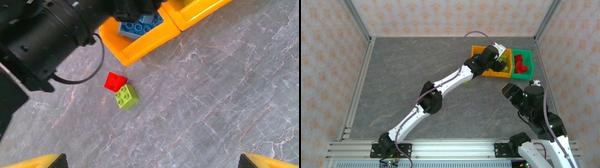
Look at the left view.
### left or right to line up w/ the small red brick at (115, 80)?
left

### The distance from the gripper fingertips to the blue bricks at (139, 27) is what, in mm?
337 mm

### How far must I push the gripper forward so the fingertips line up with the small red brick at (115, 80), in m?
0.323 m

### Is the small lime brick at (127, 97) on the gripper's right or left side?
left

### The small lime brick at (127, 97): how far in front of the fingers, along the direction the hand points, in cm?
28.4 cm

